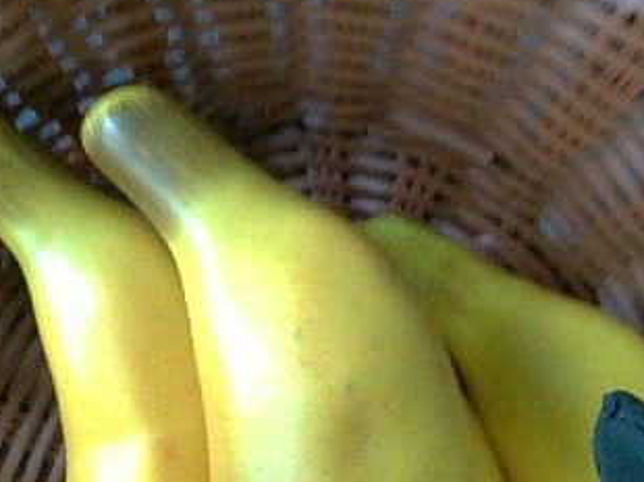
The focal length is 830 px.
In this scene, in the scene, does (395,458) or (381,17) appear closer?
(395,458)

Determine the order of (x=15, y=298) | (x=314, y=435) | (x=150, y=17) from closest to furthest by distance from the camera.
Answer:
(x=314, y=435) → (x=150, y=17) → (x=15, y=298)

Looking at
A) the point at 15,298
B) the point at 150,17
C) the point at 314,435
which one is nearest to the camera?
the point at 314,435

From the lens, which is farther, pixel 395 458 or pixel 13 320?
pixel 13 320

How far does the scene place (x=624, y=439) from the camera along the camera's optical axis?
0.335ft

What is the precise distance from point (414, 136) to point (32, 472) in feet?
0.37

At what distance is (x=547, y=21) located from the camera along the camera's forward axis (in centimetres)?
16.1

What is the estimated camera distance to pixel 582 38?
16.0 centimetres

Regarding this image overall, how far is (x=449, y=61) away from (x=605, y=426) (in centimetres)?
9.0

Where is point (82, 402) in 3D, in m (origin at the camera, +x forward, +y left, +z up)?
(0.137, 0.041, -0.028)

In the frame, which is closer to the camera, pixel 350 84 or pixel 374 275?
pixel 374 275

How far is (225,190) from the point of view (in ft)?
0.42

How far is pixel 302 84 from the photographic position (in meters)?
0.18

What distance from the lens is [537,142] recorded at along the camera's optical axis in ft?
0.60

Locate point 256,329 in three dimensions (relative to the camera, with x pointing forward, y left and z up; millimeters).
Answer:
(119, 10, -13)

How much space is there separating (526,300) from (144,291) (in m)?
0.07

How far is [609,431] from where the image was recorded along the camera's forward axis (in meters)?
0.10

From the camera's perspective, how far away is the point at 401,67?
0.18m

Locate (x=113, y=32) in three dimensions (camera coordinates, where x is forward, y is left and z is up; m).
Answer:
(0.159, 0.041, 0.041)

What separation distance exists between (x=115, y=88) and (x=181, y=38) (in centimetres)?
1.8

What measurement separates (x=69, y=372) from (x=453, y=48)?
98 mm

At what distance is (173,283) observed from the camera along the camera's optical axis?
14.2 cm

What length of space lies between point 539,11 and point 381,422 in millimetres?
86
